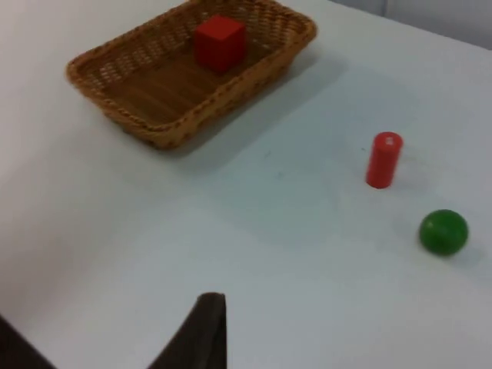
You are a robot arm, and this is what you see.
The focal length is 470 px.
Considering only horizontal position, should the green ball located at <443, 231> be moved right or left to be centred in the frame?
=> Left.
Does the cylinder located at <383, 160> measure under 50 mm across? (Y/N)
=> Y.
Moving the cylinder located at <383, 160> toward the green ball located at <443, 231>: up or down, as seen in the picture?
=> Down.
